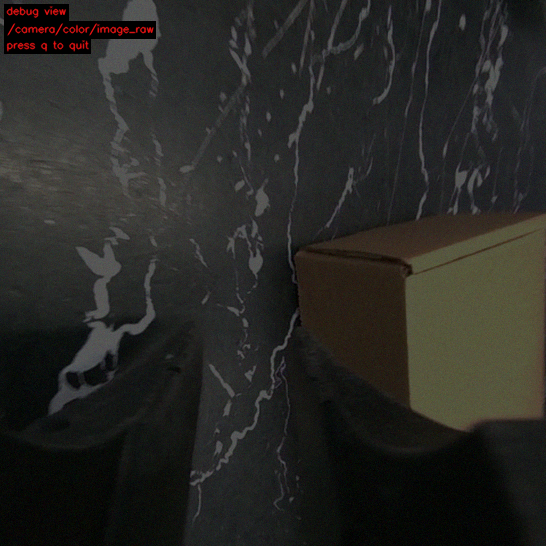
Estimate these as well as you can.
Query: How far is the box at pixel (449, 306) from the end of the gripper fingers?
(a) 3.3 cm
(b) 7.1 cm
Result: b
